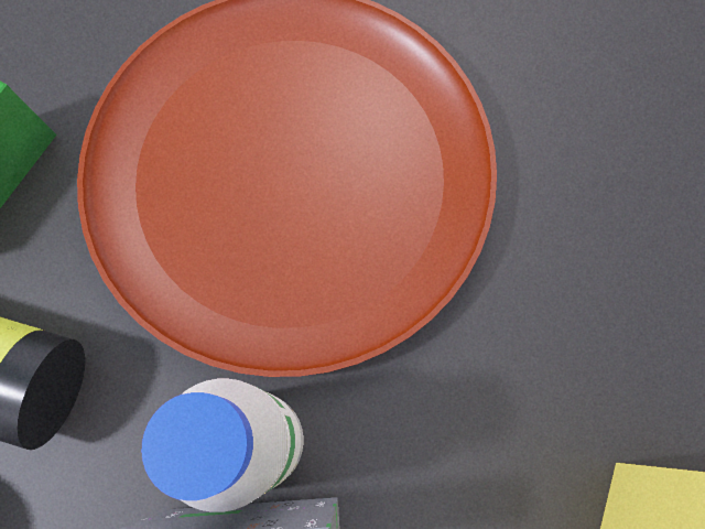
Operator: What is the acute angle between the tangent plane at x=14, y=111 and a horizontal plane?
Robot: 90 degrees
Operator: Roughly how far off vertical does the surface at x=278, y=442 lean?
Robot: 20 degrees
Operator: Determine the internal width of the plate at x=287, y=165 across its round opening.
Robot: 20.1 cm
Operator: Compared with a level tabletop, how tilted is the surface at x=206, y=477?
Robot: 0 degrees
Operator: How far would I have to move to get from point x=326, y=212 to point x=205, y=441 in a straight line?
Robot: 16.2 cm
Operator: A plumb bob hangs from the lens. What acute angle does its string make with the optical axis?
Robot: 15 degrees
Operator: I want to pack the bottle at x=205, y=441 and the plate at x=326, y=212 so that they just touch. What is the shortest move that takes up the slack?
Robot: 0.7 cm
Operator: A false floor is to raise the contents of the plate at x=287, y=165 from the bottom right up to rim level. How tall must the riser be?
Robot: 1.3 cm
